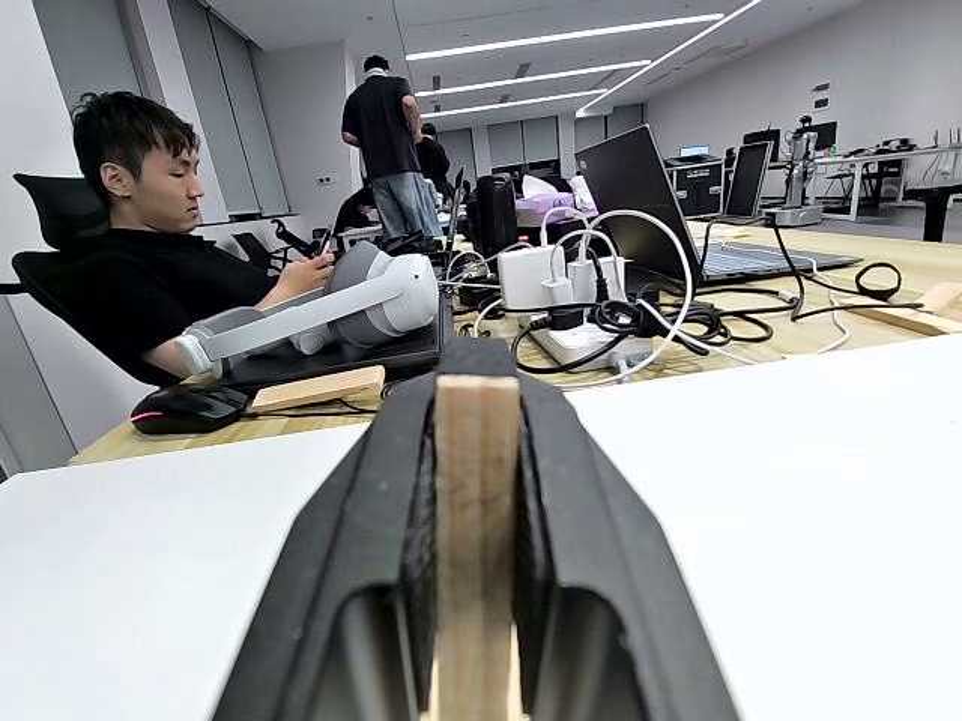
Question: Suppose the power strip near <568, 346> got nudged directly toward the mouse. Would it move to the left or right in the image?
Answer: left

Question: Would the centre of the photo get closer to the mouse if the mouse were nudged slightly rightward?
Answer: yes

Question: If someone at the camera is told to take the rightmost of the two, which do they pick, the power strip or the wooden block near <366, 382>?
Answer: the power strip

